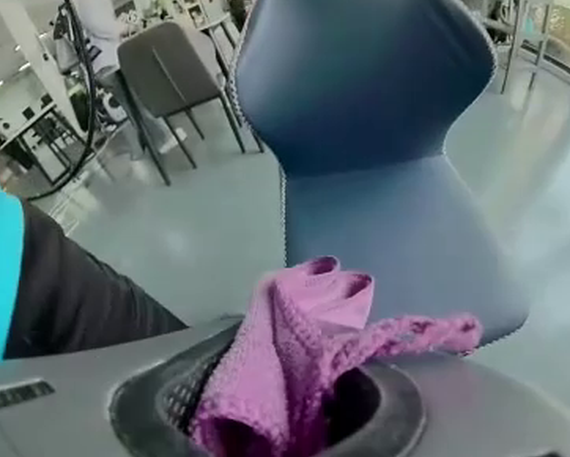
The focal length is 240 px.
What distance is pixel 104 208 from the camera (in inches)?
55.63

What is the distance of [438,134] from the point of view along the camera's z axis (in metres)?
0.420

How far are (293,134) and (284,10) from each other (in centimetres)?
21.1

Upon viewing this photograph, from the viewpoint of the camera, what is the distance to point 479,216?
14.61 inches

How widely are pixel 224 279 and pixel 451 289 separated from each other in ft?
2.525

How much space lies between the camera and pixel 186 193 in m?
1.281

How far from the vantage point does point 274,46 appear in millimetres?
301

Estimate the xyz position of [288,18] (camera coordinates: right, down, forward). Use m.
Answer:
(0.010, -0.316, 0.279)

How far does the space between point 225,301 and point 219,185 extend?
2.181ft

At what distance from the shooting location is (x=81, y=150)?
230.8 centimetres

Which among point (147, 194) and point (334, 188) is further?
point (147, 194)

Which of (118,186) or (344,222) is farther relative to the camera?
(118,186)

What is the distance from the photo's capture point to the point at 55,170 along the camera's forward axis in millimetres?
2106

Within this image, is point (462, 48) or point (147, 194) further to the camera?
point (147, 194)

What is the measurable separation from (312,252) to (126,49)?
1.069m

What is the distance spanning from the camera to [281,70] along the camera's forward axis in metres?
0.326

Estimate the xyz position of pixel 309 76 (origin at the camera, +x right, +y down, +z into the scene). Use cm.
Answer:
(4.2, -24.6, 33.9)

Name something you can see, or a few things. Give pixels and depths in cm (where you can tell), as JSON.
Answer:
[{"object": "blue seat", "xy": [391, 219], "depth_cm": 41.1}, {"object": "purple cloth", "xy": [287, 353]}, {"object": "backrest", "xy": [356, 63], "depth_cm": 32.7}]
